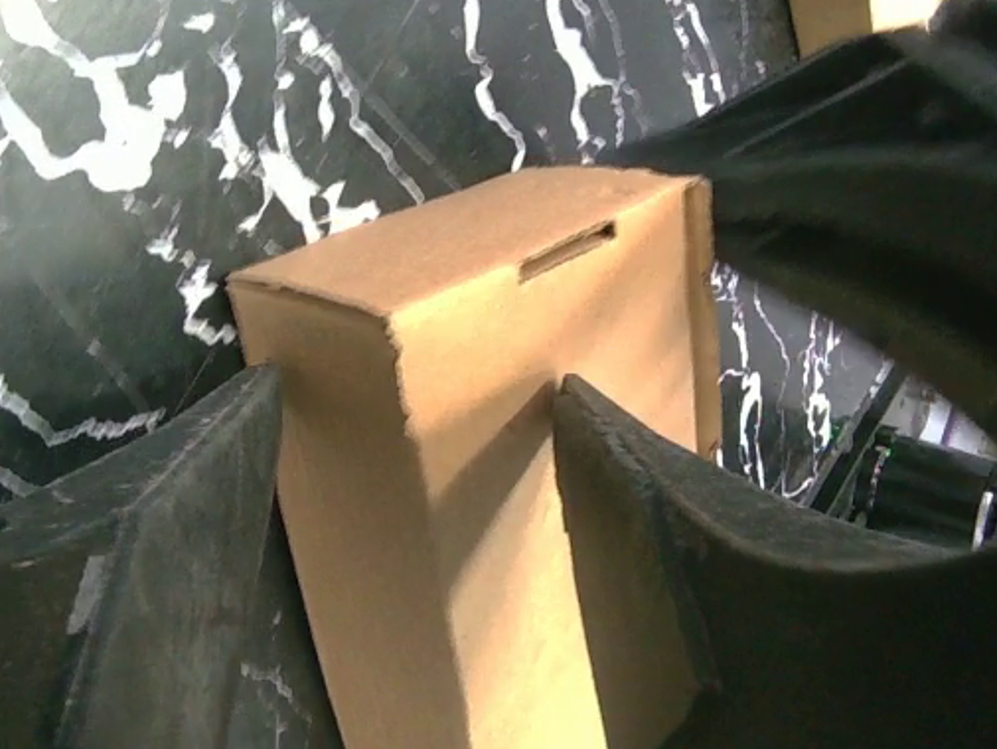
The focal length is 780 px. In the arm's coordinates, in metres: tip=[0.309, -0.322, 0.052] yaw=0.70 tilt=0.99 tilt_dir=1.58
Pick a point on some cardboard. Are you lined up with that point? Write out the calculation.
Cardboard: pixel (425, 331)
Going straight down, the gripper lands at: (412, 390)
Offset right in the image ≈ -0.016 m
Offset up in the image ≈ 0.017 m
Image right, in the arm's axes = (cos(yaw), sin(yaw)) = (cos(0.70), sin(0.70)) = (0.765, 0.644)
Image up, in the arm's axes = (-sin(yaw), cos(yaw)) = (-0.644, 0.765)
Move = offset right × image right + offset up × image up = -0.016 × (0.765, 0.644) + 0.017 × (-0.644, 0.765) = (-0.023, 0.003) m
Goal = tip + move = (0.309, -0.322) + (-0.023, 0.003) = (0.286, -0.319) m
Distance to move = √((-0.023)² + 0.003²) = 0.023 m
Lined up (within 0.02 m)? 0.023 ≥ 0.02, so no
